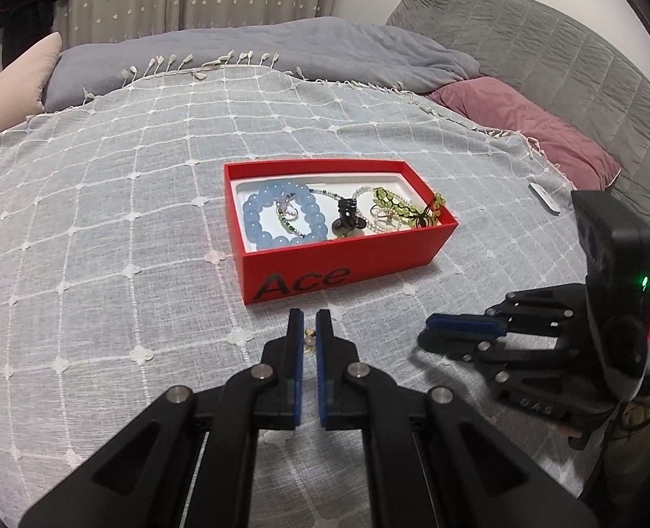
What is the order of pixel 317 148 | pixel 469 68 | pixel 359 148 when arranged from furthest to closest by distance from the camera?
pixel 469 68 > pixel 359 148 > pixel 317 148

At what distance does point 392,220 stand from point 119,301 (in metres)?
0.229

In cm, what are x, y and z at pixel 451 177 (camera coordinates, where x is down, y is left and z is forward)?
(-13.3, -20.0, 38.0)

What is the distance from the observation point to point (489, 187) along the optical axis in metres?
0.403

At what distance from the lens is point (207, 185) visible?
25.0 centimetres

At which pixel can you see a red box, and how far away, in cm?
(342, 264), 18.8 cm

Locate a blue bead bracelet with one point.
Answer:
(276, 215)

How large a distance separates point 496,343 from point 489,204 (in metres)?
0.304

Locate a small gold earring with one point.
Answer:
(309, 341)

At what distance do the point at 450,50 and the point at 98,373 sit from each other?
1.313 meters

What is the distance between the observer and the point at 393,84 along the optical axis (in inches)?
25.97

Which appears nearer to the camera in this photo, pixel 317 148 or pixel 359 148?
pixel 317 148

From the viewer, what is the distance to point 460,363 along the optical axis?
0.192 meters

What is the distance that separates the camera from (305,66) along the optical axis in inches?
21.10

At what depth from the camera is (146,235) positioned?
0.199 metres

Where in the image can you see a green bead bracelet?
(390, 197)

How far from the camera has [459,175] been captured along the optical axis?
0.395 meters

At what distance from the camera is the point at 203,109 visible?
0.363 m

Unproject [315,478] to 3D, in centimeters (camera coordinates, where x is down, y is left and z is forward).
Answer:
(12.9, 0.3, 12.5)

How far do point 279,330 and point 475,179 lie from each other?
41.7 centimetres

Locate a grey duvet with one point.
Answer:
[276, 48]

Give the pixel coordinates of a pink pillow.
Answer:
(531, 123)

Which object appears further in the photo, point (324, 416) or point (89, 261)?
point (89, 261)
